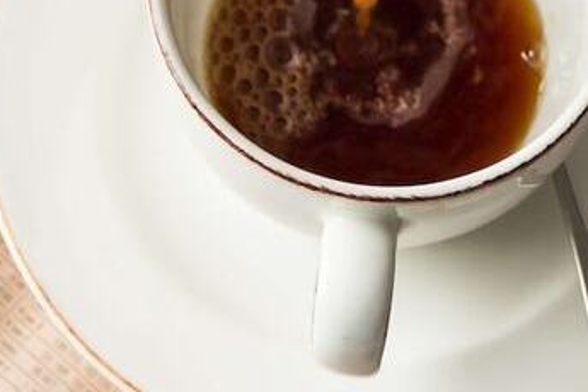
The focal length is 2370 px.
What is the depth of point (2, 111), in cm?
55.4
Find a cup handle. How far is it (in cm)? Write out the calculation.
Location: (353, 290)
Edge pixels: (345, 372), (362, 213)
Apparent size = √((362 − 345)² + (372 − 213)²) = 160 px
True size ≈ 3.2 cm
Depth = focal length × true size ÷ apparent size = 2370 × 3.2 ÷ 160 = 47.4 cm
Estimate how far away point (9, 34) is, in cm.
56.1
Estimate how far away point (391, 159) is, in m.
0.54
